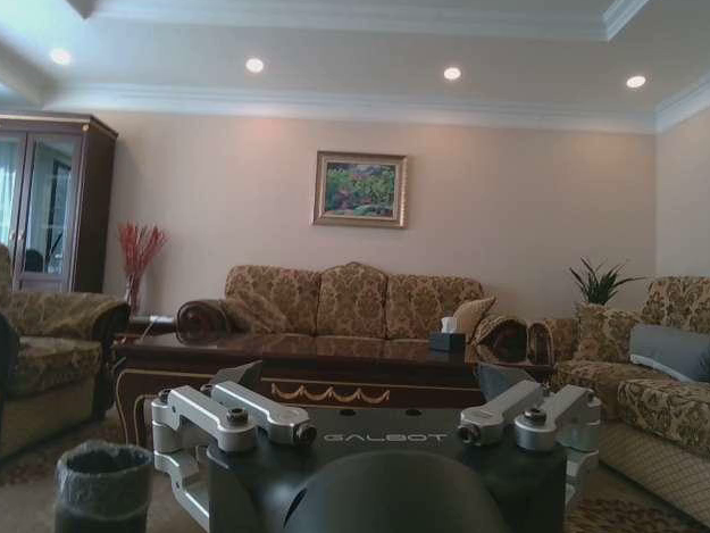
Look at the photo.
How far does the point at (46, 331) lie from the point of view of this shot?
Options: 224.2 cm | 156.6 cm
224.2 cm
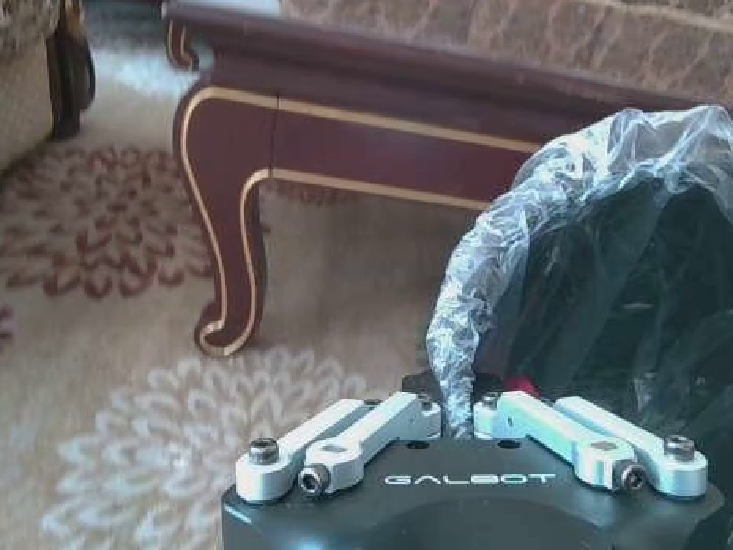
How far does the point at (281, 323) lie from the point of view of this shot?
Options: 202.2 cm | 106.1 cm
106.1 cm
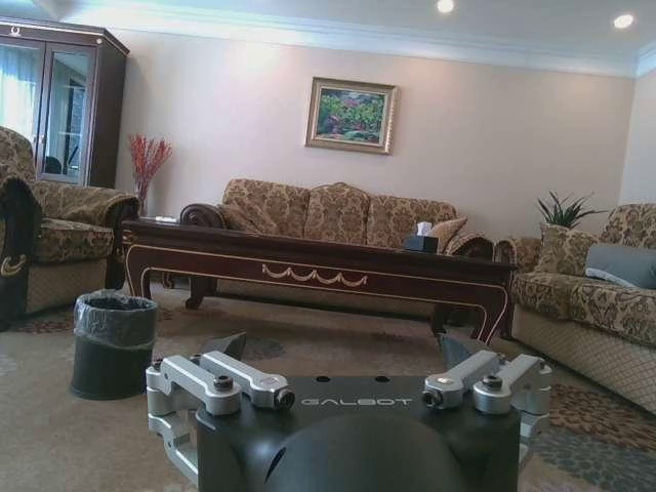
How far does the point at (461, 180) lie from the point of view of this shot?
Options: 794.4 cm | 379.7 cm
379.7 cm
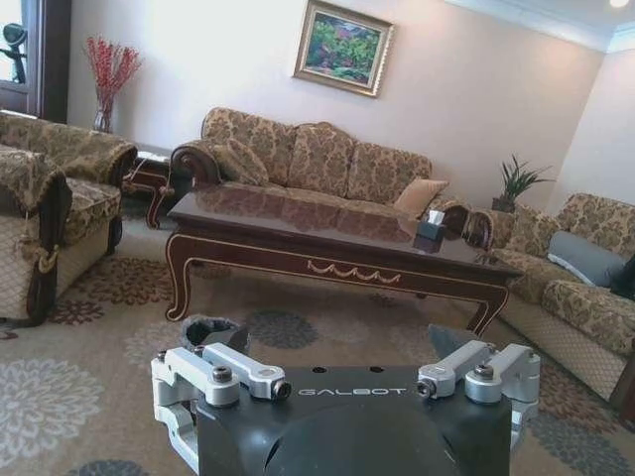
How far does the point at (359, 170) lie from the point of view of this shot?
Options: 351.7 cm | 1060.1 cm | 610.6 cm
351.7 cm
